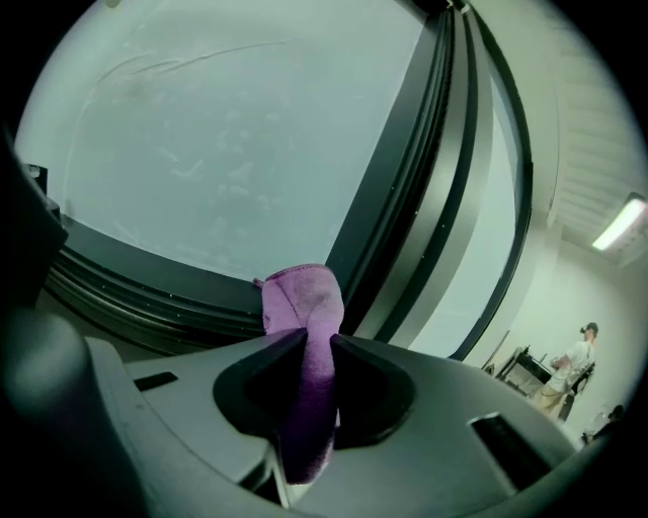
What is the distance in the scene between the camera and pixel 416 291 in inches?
4.72

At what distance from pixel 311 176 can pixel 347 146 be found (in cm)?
5.4

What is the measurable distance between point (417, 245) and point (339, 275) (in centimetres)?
7.8

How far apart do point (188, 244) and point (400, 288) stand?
0.202 meters

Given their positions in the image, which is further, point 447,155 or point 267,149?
point 267,149

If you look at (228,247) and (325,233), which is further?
(325,233)

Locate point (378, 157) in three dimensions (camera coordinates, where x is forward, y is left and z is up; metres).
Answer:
(0.143, -0.058, 0.109)

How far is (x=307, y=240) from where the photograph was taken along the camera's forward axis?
0.167 m

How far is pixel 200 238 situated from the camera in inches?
4.99

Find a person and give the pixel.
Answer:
(579, 355)

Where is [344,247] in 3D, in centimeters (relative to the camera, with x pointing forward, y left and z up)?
(15.8, -2.1, 1.1)

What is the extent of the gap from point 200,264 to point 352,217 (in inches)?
6.66

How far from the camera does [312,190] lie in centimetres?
15.0

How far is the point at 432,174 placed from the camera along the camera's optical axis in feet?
0.299

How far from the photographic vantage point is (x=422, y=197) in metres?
0.096

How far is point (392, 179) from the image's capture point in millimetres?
120

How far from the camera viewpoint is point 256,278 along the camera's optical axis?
16.2 cm

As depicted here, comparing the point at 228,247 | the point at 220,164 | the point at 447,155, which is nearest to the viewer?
the point at 447,155
